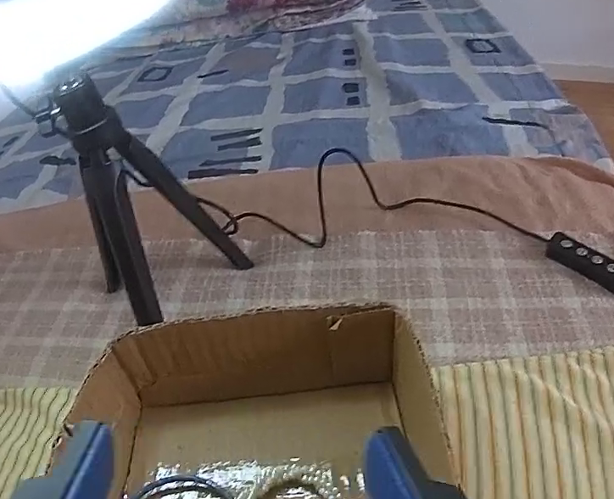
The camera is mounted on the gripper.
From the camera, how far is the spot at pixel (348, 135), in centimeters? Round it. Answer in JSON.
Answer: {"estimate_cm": 59}
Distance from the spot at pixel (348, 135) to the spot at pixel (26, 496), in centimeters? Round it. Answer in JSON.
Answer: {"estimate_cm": 55}
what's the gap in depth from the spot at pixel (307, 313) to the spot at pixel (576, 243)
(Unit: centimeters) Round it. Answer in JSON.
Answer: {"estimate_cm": 9}
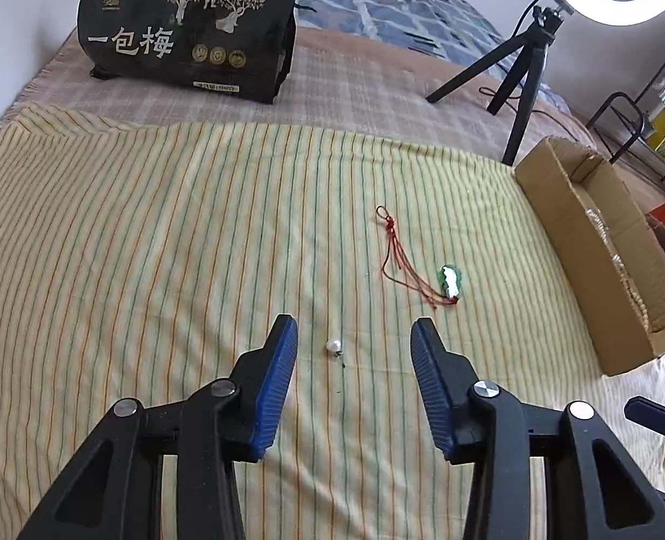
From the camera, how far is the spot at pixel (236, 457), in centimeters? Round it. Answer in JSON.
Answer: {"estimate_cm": 7}
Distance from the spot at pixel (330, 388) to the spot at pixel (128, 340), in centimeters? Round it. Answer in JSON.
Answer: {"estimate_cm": 12}
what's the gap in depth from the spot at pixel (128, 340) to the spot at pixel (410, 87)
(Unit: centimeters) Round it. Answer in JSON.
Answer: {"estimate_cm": 21}
